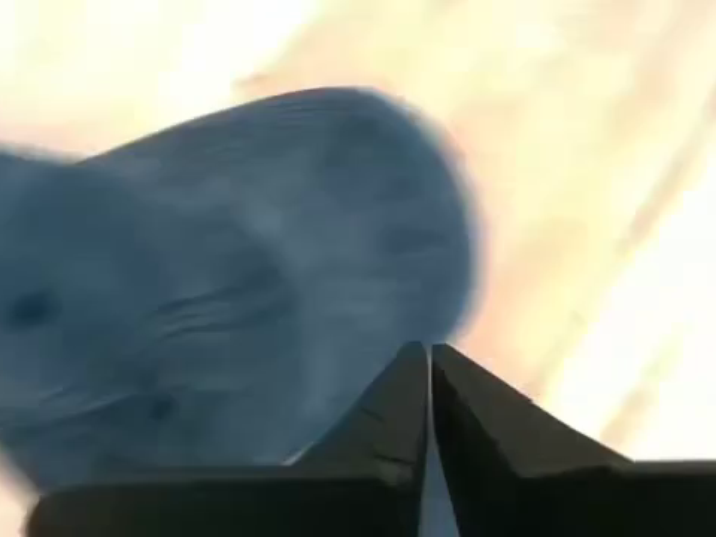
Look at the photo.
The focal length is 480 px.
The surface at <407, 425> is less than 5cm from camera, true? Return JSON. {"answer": false}
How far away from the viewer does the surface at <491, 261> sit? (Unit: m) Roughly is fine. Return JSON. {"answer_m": 0.23}
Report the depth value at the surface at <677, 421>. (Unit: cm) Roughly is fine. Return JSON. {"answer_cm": 25}
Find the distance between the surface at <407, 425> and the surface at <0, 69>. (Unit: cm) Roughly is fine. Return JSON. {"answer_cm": 20}
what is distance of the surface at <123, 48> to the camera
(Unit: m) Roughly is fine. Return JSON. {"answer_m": 0.19}
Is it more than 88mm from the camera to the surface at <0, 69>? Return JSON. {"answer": true}
